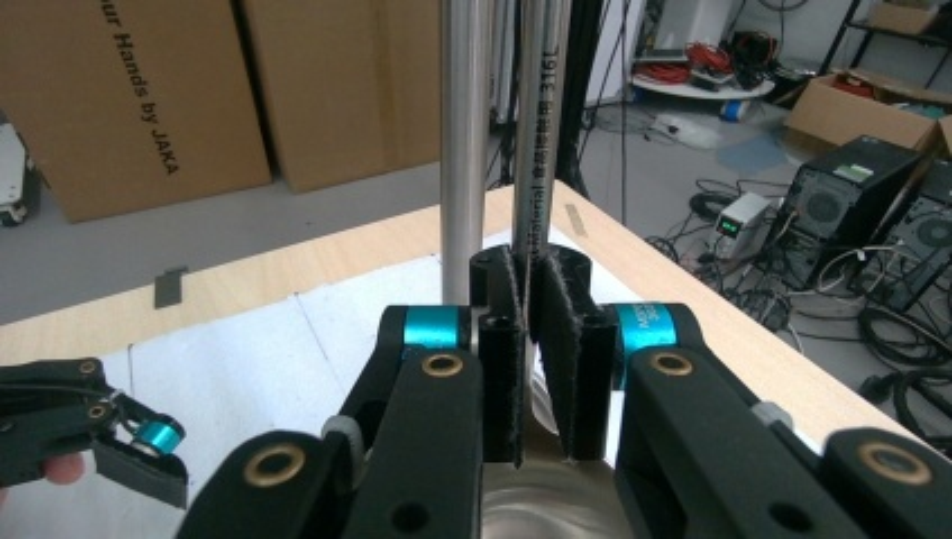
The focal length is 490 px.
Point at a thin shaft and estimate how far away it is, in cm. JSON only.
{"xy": [468, 34], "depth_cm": 16.9}
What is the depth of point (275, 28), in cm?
141.6
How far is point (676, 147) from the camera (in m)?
2.25
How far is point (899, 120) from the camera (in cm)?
185.9
